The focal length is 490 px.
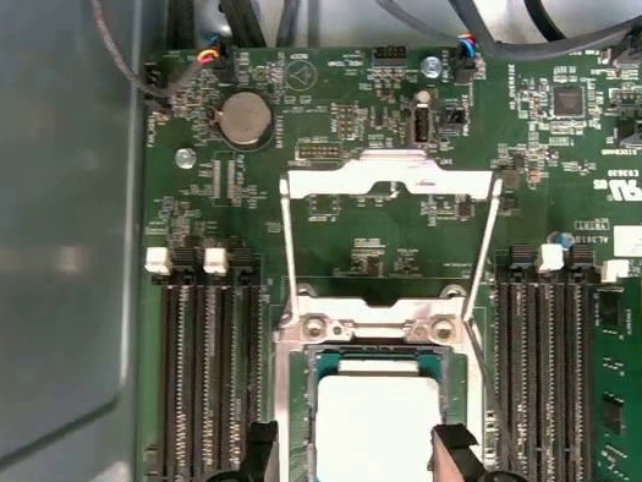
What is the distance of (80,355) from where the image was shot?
0.15 m

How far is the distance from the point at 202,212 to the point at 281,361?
64 mm

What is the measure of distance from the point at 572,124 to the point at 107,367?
0.627ft

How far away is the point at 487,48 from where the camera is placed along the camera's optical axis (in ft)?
0.55

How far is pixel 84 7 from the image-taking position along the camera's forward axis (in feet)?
0.50

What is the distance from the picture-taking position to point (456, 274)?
17.9 centimetres

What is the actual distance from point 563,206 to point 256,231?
0.12 metres

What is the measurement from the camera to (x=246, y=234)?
18.5cm

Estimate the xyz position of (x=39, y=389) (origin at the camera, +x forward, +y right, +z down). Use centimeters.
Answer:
(12.9, -7.6, 4.0)

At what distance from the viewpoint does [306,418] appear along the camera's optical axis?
0.579ft

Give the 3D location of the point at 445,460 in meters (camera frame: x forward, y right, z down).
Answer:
(0.121, 0.032, 0.056)

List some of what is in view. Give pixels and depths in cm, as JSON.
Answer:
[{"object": "cpu cover", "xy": [394, 179], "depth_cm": 13.2}, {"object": "green board", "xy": [343, 99], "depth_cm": 18.7}]

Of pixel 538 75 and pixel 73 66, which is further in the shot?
pixel 538 75

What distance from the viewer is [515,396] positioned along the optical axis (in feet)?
0.56

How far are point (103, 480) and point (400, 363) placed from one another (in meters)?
0.11

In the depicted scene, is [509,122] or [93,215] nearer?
[93,215]

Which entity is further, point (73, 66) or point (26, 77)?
point (73, 66)

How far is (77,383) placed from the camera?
0.15 meters
